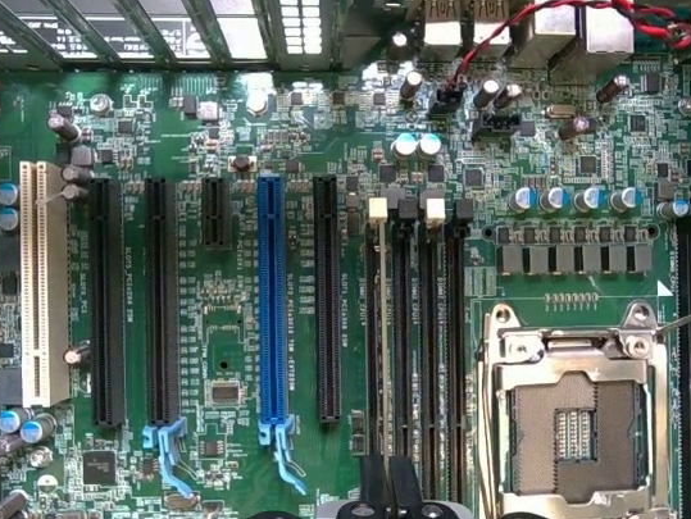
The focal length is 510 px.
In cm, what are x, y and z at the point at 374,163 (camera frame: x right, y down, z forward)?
(1.1, -3.7, 19.7)

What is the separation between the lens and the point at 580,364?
0.192 meters

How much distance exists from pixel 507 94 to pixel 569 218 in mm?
54

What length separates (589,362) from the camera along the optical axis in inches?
7.57

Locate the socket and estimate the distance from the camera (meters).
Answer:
(578, 417), 0.193 meters

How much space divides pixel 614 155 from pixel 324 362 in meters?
0.141

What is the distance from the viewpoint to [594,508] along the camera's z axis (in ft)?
0.621

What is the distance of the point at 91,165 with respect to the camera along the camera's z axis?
7.53 inches

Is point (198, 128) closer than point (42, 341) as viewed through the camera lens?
No

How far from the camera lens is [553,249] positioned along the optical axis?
194mm

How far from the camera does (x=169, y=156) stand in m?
0.194

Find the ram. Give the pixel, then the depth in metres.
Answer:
[383,353], 0.186 metres

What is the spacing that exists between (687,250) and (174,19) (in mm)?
208

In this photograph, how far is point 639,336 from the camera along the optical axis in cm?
19.4

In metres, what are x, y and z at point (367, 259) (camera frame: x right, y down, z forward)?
(0.008, 0.000, 0.194)

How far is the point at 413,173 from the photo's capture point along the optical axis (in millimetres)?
197

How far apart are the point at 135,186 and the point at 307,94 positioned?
74 mm
